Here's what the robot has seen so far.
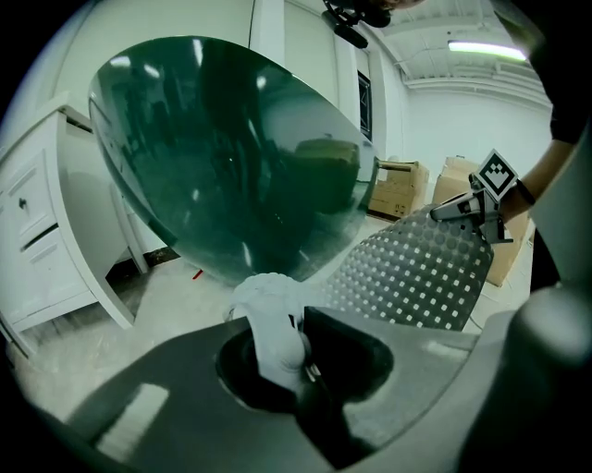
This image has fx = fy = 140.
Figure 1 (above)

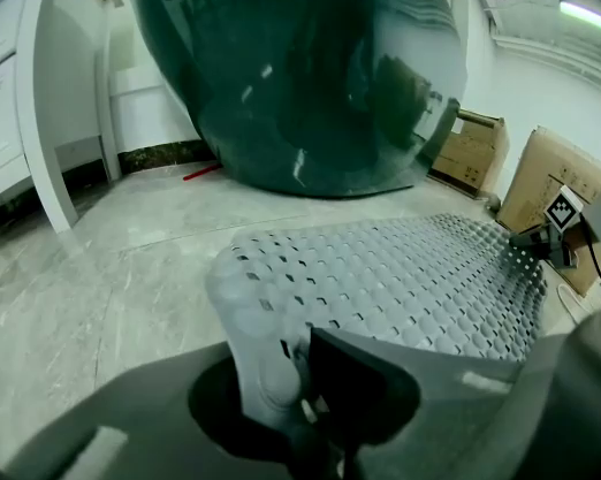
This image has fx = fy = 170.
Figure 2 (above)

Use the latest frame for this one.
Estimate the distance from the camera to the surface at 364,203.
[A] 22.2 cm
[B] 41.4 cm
B
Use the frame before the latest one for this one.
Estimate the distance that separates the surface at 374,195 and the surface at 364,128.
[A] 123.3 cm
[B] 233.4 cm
A
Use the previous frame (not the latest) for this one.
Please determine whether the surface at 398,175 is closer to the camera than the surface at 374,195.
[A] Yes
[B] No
A
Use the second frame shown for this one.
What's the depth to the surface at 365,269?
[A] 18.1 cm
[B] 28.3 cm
A
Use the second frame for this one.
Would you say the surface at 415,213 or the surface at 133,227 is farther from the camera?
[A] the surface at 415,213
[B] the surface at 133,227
A
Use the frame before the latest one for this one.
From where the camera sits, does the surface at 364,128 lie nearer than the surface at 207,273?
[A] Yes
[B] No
B
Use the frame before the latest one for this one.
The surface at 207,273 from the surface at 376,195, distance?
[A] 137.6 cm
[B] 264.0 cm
A
